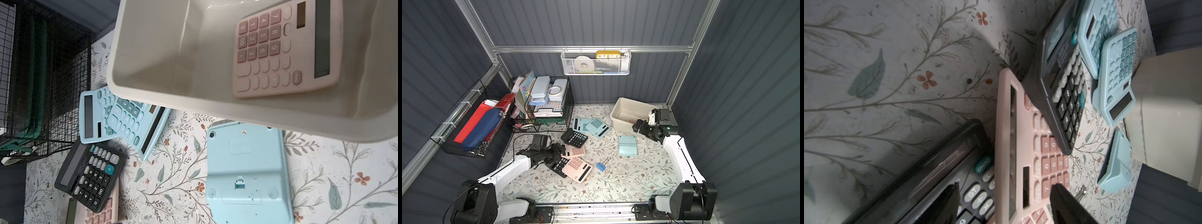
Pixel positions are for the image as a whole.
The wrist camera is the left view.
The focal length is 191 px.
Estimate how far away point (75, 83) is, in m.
0.560
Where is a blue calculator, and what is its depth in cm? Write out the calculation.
Position in the image: (249, 177)
Edges: (207, 175), (288, 175)
Size in the image = 288 - 207 = 81 px
Actual size: about 11.8 cm
Distance = focal length * actual size / size in the image = 191 * 11.8 / 81 = 27.8 cm
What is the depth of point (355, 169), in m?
0.231
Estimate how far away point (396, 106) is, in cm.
10.8
